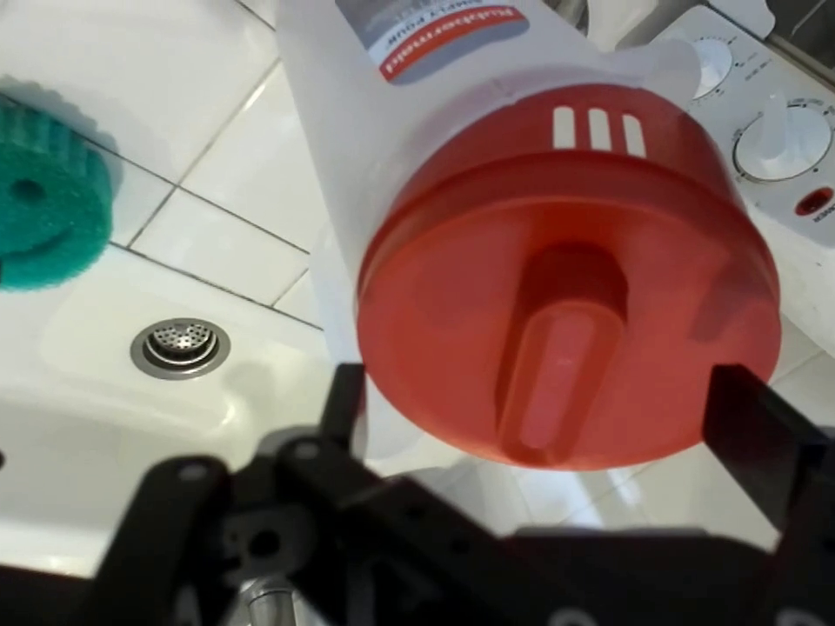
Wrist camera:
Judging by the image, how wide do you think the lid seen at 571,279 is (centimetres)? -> Approximately 11.3cm.
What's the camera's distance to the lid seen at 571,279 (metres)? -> The camera is 0.155m from the lid seen at 571,279.
